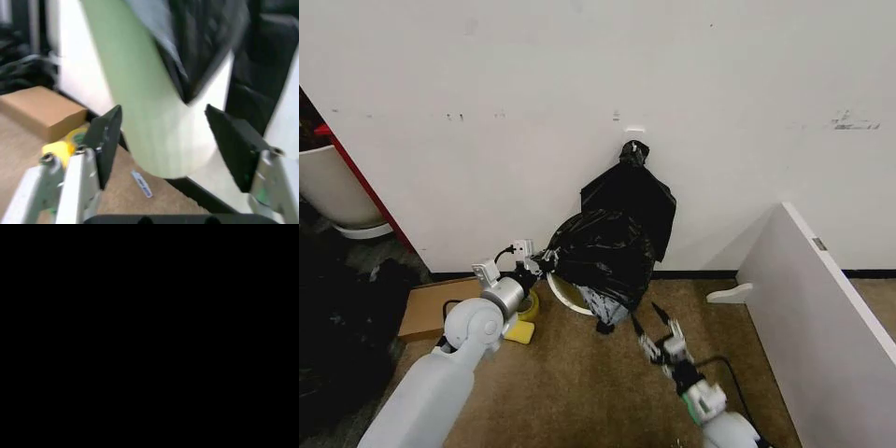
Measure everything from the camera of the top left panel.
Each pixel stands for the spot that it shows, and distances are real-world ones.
pixel (204, 191) ↔ pixel (208, 168) distance - 0.063 m
distance from camera to pixel (204, 191) - 0.492 m
pixel (80, 130) z distance from camera - 0.637 m
camera depth of pixel (40, 51) - 0.826 m
camera range to pixel (250, 40) - 0.332 m
